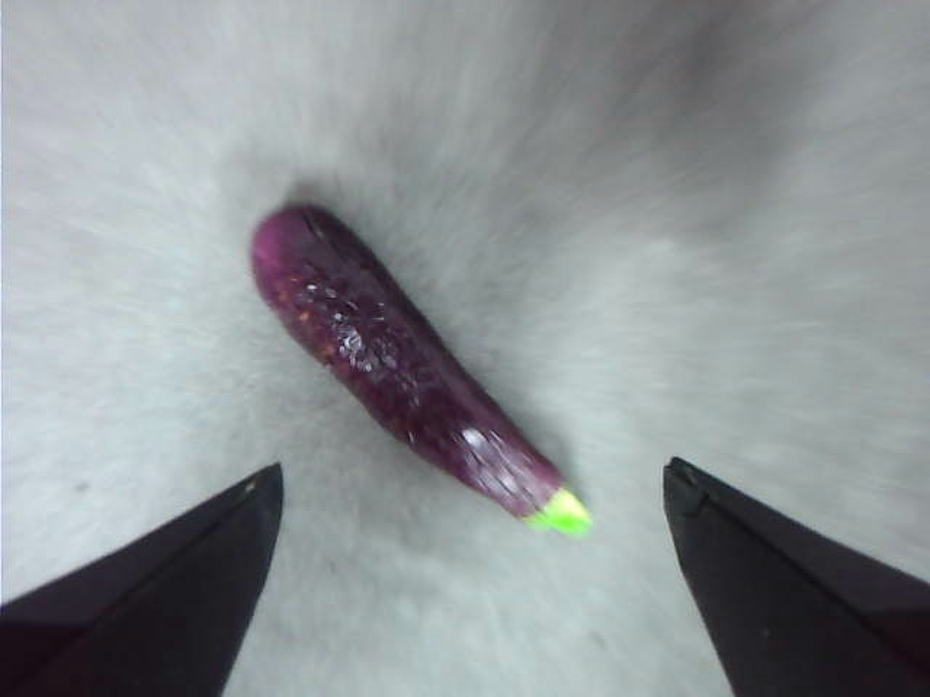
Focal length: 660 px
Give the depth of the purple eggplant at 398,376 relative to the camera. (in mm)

Roughly 244 mm.

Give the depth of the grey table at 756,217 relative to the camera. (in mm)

Roughly 283 mm.

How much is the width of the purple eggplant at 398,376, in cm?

Close to 3.8 cm.

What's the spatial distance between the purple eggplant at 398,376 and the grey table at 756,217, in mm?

I'd say 167 mm.

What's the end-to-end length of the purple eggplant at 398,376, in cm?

Best guess, 15.6 cm.

